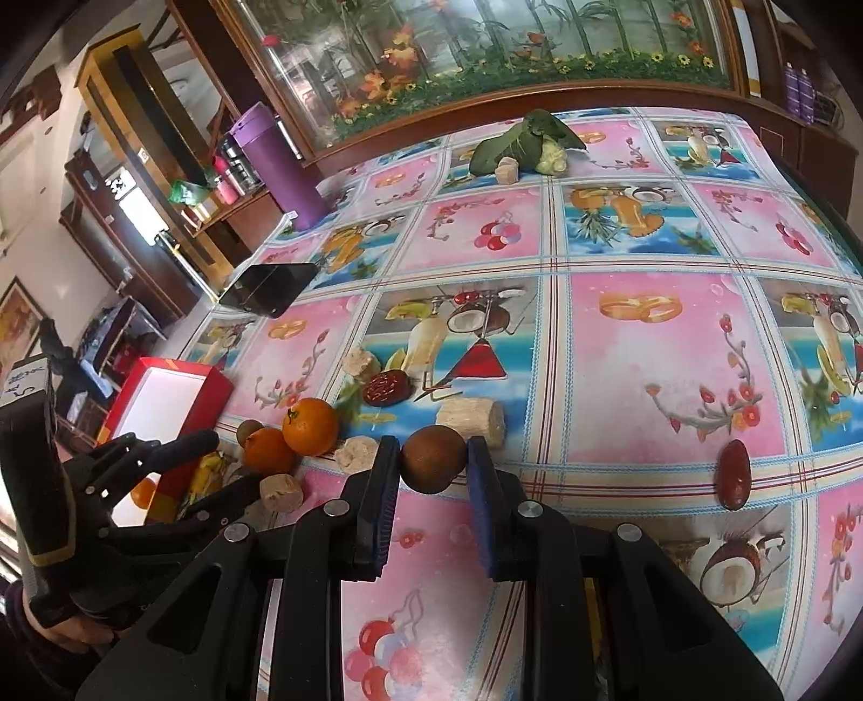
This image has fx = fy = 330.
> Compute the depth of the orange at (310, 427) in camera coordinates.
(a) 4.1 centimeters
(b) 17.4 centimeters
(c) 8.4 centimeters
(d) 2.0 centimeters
(b)
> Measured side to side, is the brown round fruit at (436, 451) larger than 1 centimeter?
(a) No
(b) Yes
(b)
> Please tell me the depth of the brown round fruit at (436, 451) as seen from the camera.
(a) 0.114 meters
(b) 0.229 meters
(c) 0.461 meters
(a)
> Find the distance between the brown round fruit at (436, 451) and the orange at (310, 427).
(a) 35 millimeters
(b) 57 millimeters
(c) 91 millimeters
(c)
